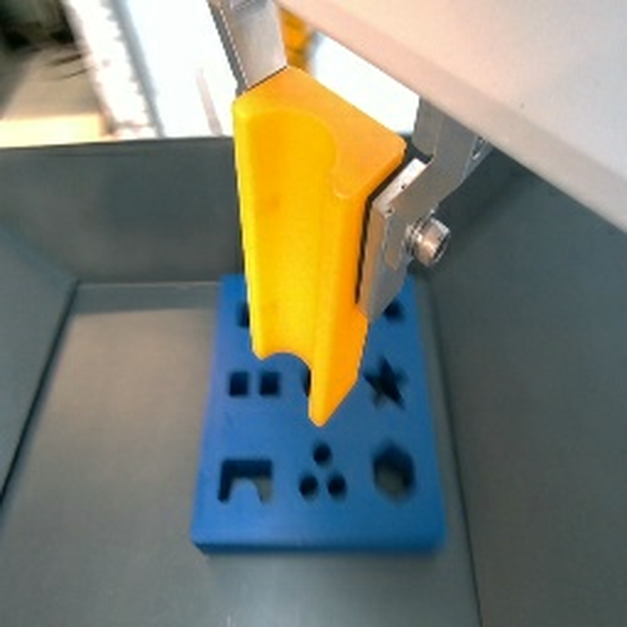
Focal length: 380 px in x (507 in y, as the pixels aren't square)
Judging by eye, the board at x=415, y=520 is 34 cm from the camera.
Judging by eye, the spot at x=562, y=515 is 32 cm from the camera.
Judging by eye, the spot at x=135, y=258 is 51 cm from the camera.
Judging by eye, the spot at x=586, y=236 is 36 cm from the camera.
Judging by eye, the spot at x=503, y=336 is 40 cm from the camera.
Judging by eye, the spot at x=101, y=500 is 41 cm from the camera.
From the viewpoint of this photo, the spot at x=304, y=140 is 12 cm away.
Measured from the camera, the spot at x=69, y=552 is 39 cm away.
